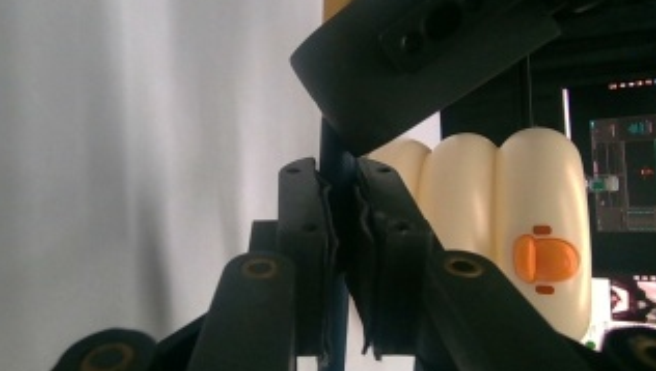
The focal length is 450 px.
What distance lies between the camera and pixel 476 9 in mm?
70

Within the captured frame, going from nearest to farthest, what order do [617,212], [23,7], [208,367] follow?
[208,367] < [23,7] < [617,212]

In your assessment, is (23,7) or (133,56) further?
(133,56)

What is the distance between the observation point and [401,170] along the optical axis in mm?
211

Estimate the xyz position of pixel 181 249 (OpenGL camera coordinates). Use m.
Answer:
(-0.038, -0.017, -0.115)

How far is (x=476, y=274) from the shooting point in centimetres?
6.8

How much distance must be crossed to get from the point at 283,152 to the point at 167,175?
0.06 m

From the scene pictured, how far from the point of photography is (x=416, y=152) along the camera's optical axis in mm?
222

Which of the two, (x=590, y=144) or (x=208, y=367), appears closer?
(x=208, y=367)

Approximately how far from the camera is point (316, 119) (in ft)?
0.62

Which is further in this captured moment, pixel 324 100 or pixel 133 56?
pixel 133 56

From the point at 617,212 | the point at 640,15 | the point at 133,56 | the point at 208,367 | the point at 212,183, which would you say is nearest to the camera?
the point at 208,367

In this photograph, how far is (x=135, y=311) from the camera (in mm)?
101

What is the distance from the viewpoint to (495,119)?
71.77 inches

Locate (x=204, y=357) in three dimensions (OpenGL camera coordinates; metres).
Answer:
(-0.014, -0.020, -0.052)

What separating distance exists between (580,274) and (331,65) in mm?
155

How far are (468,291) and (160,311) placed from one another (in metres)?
0.08

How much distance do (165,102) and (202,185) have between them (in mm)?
25

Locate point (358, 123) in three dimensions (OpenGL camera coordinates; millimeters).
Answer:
(4, 9, -68)

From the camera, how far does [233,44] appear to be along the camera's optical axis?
0.443 feet

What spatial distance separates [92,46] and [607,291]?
1804 millimetres

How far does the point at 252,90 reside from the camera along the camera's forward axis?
14.5 cm

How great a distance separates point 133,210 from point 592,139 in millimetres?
1733
